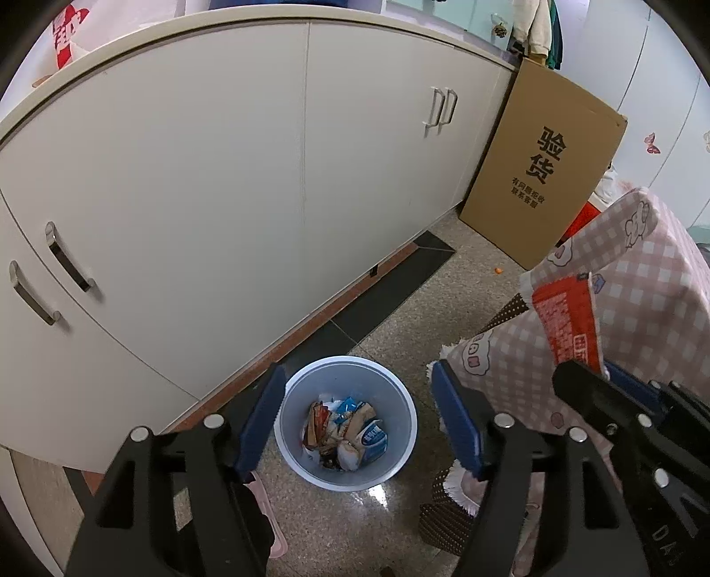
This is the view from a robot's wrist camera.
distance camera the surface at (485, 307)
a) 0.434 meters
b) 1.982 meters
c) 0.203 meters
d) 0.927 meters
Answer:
d
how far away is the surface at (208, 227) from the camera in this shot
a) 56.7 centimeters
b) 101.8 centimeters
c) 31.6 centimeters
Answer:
c
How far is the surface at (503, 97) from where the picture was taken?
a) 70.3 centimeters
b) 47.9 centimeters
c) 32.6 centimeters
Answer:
a
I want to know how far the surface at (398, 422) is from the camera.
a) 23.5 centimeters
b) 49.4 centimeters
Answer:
b
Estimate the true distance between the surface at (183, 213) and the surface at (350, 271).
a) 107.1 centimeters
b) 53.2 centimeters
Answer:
b
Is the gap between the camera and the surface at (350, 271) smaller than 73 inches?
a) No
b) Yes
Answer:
b
